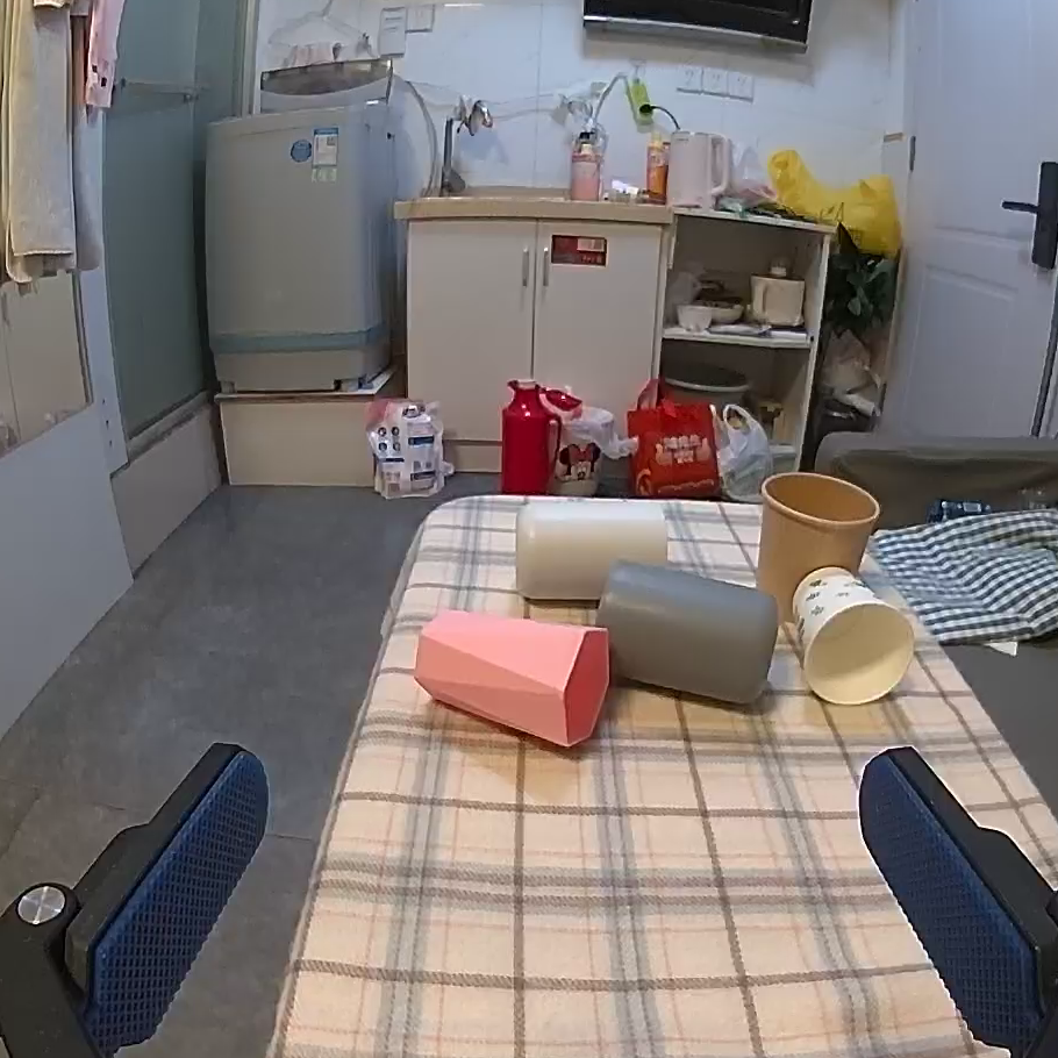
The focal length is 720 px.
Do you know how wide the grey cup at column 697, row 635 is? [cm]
6.8 cm

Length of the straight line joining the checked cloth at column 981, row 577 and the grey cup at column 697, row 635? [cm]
75.5 cm

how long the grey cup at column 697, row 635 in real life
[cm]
10.1 cm

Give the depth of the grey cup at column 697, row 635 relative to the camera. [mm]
400 mm

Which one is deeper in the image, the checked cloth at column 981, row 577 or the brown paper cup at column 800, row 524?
the checked cloth

